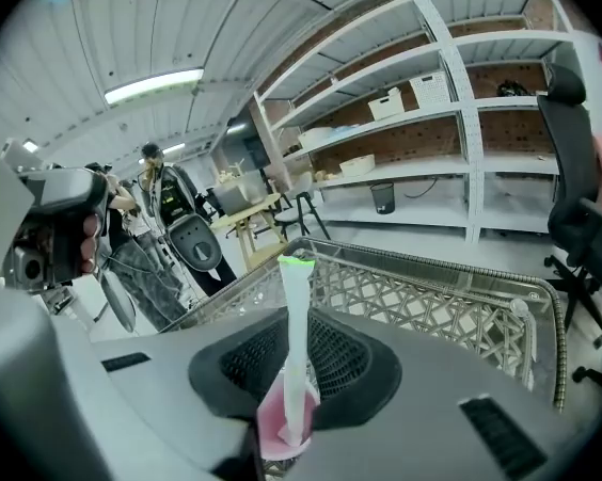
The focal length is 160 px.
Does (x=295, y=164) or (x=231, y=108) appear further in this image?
(x=231, y=108)

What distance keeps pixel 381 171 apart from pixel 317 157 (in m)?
1.233

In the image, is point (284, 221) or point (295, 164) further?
point (295, 164)

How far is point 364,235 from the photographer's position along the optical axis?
1573 mm

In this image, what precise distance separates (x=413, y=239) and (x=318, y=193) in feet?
5.355

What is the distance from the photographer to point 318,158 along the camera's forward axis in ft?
7.335

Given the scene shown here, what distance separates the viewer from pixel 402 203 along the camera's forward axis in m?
1.495

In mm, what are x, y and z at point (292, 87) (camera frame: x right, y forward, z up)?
(-97, 1480, 1838)

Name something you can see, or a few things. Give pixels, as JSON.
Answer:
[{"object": "straw", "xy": [297, 325]}]

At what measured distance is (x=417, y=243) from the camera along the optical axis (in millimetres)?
1174

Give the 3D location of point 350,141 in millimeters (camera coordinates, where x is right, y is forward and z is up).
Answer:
(622, 1757, 1233)

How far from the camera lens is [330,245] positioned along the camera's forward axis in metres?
0.429

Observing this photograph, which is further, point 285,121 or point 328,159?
point 328,159

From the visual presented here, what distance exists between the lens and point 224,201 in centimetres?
111.3

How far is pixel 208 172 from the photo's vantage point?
4469 mm

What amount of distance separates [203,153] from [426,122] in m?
5.518

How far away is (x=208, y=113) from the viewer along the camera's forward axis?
277.8 cm

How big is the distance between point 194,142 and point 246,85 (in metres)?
2.569
